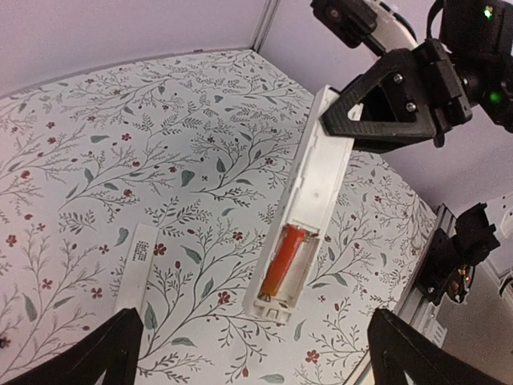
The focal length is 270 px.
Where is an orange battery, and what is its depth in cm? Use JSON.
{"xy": [284, 260], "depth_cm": 14.8}
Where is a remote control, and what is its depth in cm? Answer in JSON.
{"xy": [317, 185], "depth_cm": 15.5}
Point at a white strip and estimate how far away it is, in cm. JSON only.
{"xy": [136, 269], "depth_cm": 28.1}
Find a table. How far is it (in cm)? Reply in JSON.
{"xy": [64, 120], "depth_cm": 37.7}
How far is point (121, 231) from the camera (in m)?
0.307
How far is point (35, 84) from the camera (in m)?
0.410
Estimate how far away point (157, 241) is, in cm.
31.8
